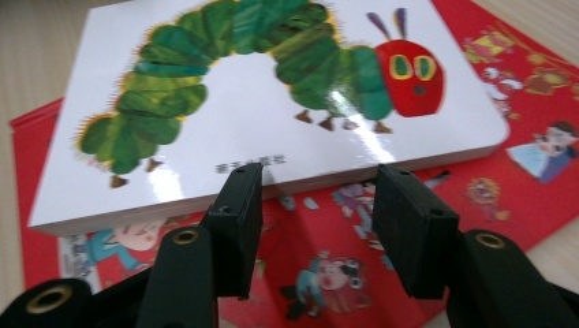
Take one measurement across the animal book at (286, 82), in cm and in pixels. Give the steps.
Physical size ≈ 15.8 cm
Edge pixels: (57, 126), (460, 49)
Apparent size = √((460 - 57)² + (126 - 49)²) = 410 px
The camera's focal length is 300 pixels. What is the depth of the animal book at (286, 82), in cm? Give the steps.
Distance from the camera = focal length × physical size / apparent size = 300 × 15.8 / 410 = 11.6 cm
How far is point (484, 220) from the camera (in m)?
0.11
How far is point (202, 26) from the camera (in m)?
0.14
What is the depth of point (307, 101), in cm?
10.4
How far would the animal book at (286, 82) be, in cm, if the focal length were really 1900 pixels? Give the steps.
Distance from the camera = focal length × physical size / apparent size = 1900 × 15.8 / 410 = 73.2 cm
